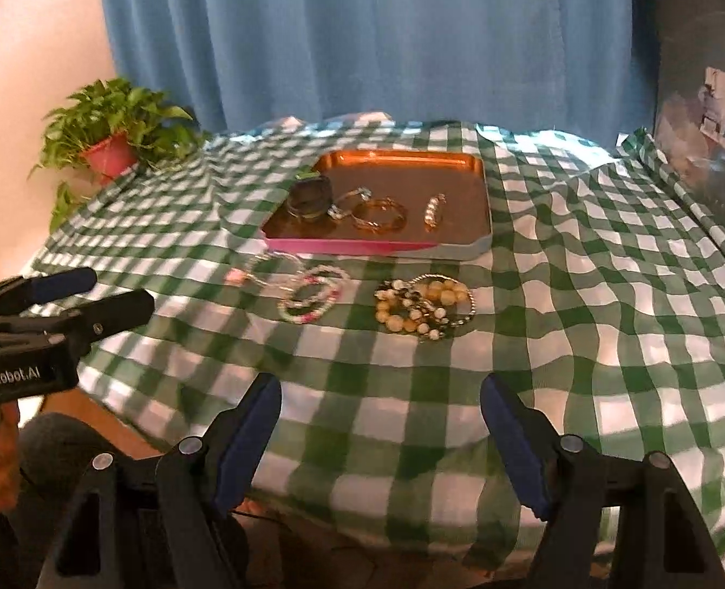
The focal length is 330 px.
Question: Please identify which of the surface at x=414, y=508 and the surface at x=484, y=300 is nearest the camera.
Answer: The surface at x=414, y=508.

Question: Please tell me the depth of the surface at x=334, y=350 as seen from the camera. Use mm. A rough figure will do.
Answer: ~248 mm.

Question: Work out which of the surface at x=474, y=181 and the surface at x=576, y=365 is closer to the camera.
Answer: The surface at x=576, y=365.

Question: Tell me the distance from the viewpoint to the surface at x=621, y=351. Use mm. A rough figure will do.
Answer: ~202 mm.

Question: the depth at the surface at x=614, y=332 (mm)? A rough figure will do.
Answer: ~205 mm.

